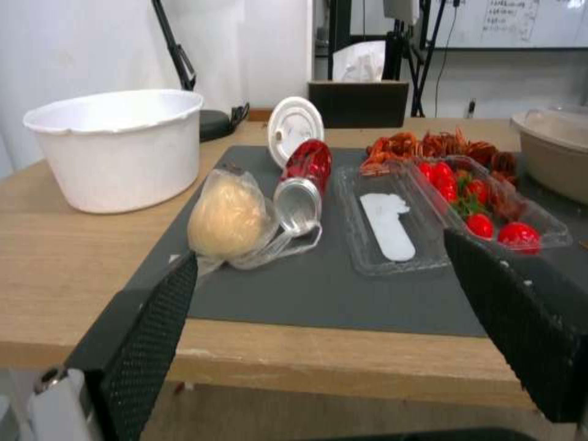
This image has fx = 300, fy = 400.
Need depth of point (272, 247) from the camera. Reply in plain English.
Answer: Point (272, 247) has a depth from the camera of 0.310 m.
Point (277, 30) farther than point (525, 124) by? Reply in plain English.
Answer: With point (525, 124) set to zero depth, point (277, 30) sits at 0.252 m.
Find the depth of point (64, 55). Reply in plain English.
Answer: The camera is separated from point (64, 55) by 0.792 m.
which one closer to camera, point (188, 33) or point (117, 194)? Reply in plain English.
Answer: Checking point (188, 33) against point (117, 194), the one with less depth is point (117, 194).
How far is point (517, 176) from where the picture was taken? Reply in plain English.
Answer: The distance from the camera to point (517, 176) is 0.437 m.
